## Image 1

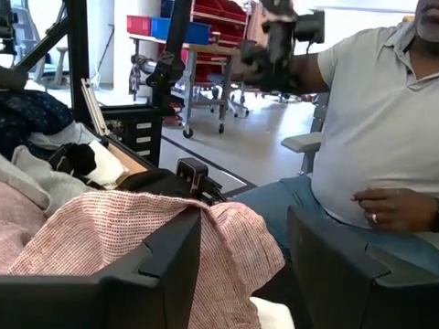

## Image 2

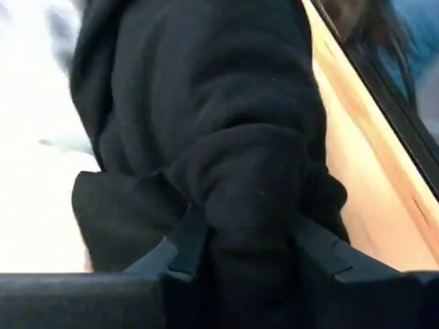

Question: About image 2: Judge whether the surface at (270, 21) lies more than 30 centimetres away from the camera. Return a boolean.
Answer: false

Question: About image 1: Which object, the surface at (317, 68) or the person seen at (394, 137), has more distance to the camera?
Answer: surface at (317, 68)

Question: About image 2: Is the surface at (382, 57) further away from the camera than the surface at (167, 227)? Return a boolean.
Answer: true

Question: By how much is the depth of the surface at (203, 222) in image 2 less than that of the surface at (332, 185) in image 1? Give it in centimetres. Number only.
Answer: 53.2

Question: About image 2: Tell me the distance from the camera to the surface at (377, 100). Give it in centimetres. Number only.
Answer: 22.2

